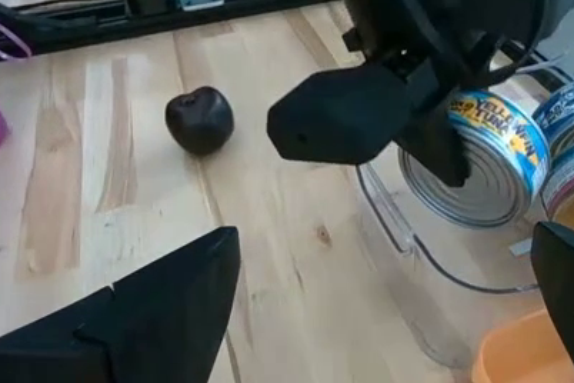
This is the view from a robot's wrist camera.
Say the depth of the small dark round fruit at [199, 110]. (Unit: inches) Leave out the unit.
15.0
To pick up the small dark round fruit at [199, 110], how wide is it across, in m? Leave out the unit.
0.051
